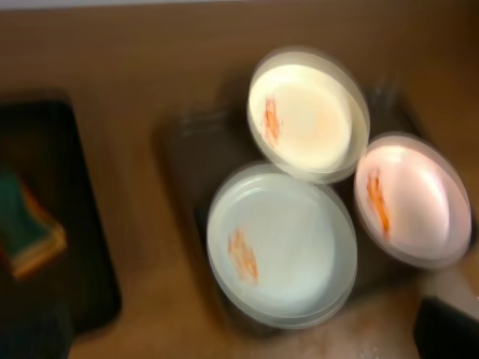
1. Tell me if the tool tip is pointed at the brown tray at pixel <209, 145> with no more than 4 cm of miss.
No
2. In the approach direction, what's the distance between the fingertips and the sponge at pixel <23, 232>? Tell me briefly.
22.5 cm along the approach axis.
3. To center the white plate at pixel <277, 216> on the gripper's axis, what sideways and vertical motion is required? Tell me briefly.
You'd move 4.0 cm to the right and 14.9 cm down.
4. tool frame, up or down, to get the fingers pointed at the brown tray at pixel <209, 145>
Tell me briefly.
It's down.
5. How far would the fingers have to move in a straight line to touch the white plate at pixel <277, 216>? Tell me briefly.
My estimate: 35.3 cm.
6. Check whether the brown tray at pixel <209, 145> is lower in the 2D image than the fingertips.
No.
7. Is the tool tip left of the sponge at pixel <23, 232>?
No
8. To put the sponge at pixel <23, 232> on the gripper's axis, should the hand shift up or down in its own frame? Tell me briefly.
You'd move down.
